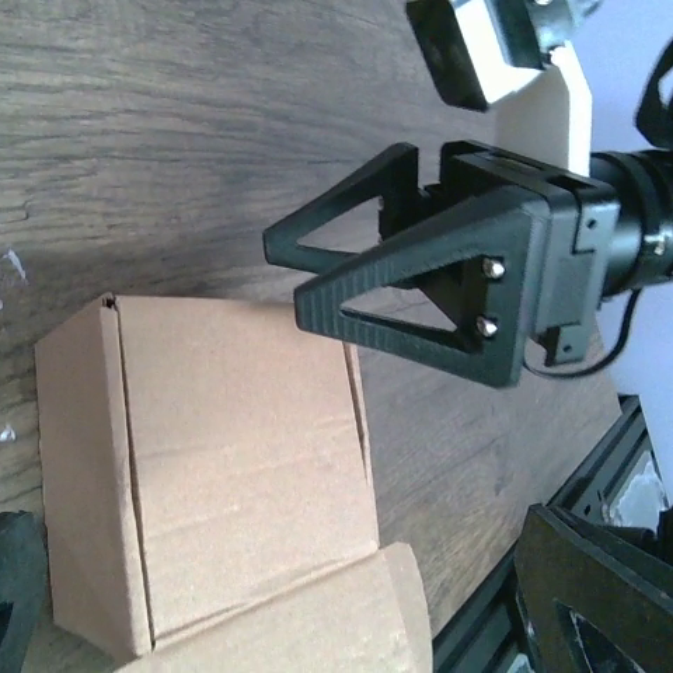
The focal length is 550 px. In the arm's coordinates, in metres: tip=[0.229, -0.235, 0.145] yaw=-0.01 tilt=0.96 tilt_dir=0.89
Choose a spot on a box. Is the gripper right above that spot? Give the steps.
Box: pixel (208, 468)
Going straight down, the gripper lands at: (25, 517)
Offset right in the picture ≈ 0.035 m
Offset up in the picture ≈ 0.015 m
Picture right, in the arm's axes = (cos(yaw), sin(yaw)) = (cos(-0.01), sin(-0.01)) = (1.000, -0.010)
Picture up, in the arm's axes = (-sin(yaw), cos(yaw)) = (0.010, 1.000)
Move = offset right · picture right + offset up · picture up = 0.035 · (1.000, -0.010) + 0.015 · (0.010, 1.000) = (0.035, 0.015) m
Goal = tip + move = (0.229, -0.235) + (0.035, 0.015) = (0.264, -0.220) m
Distance to move = √(0.035² + 0.015²) = 0.038 m
Lined up (within 0.02 m)? 0.038 ≥ 0.02, so no
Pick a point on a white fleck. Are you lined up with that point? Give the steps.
White fleck: pixel (11, 255)
Going straight down, the gripper lands at: (25, 517)
Offset right in the picture ≈ -0.016 m
Offset up in the picture ≈ 0.095 m
Picture right, in the arm's axes = (cos(yaw), sin(yaw)) = (cos(-0.01), sin(-0.01)) = (1.000, -0.010)
Picture up, in the arm's axes = (-sin(yaw), cos(yaw)) = (0.010, 1.000)
Move = offset right · picture right + offset up · picture up = -0.016 · (1.000, -0.010) + 0.095 · (0.010, 1.000) = (-0.015, 0.095) m
Goal = tip + move = (0.229, -0.235) + (-0.015, 0.095) = (0.214, -0.140) m
Distance to move = √((-0.015)² + 0.095²) = 0.096 m
Lined up (within 0.02 m)? 0.096 ≥ 0.02, so no
